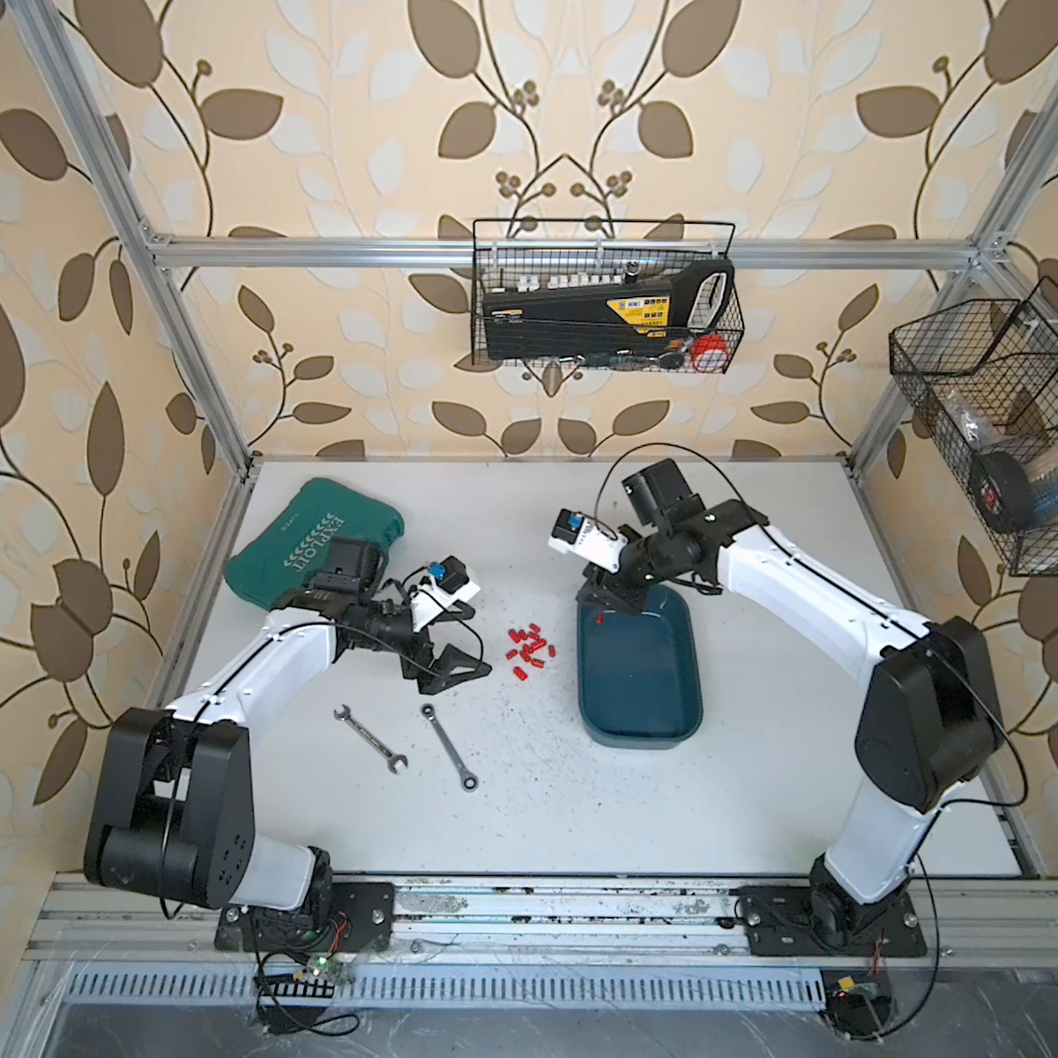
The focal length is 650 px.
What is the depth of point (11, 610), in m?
0.719
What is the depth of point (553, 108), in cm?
80.6
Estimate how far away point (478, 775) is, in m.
0.870
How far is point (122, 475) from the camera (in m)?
0.911
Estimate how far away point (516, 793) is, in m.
0.849
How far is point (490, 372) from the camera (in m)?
1.118
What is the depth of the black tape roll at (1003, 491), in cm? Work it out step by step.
Actual size ≈ 8.5 cm
Edge pixels: (984, 454), (1022, 528)
Size in the image = sqrt((1022 - 984)^2 + (528 - 454)^2) = 83 px
Distance = focal length * actual size / size in the image = 650 * 8.5 / 83 = 66.6 cm
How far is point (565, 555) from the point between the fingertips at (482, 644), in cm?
15.7
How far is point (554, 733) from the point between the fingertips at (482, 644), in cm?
18.4
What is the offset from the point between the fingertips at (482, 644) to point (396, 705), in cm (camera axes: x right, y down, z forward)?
-12.7, 10.6, 9.8
